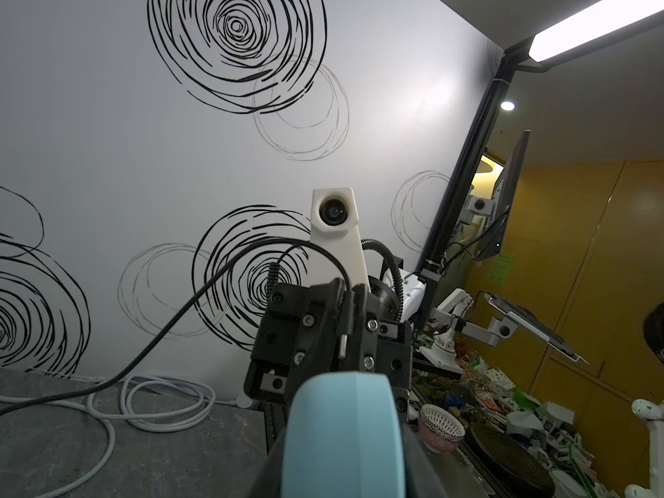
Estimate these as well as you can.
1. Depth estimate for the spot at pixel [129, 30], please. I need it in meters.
0.561
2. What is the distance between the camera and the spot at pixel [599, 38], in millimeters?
521
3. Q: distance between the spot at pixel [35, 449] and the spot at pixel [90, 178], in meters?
0.401
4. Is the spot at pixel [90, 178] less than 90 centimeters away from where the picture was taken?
Yes.
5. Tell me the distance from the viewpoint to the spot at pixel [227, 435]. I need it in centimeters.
57.3
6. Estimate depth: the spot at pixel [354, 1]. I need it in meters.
0.636
